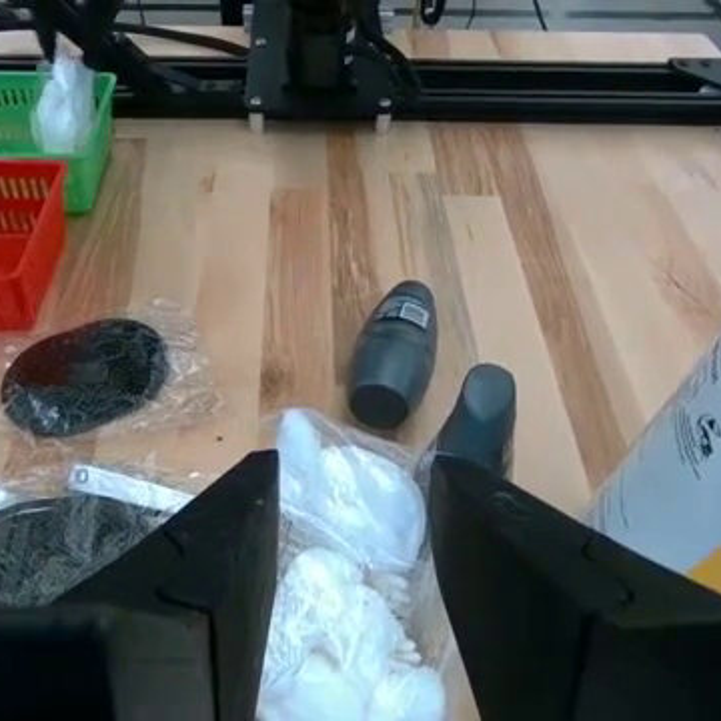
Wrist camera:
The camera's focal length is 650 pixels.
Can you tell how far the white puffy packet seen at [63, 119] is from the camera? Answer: Around 0.462 metres.
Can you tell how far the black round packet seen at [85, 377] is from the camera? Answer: Around 0.377 metres.
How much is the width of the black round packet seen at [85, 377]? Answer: Around 0.098 metres.
